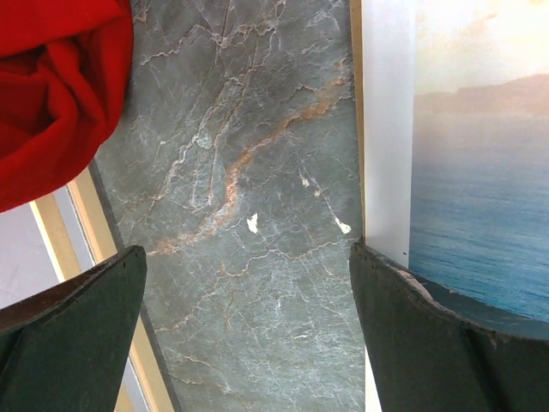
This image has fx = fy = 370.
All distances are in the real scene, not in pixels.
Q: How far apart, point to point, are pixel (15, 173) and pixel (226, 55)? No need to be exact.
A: 10 centimeters
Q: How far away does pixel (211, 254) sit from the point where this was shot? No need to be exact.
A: 21 centimeters
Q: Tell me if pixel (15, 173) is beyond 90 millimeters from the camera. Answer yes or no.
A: yes
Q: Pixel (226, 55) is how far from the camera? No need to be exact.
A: 16 centimeters
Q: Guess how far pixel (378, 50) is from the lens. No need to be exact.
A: 12 centimeters
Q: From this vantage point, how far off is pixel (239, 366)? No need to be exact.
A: 22 centimeters
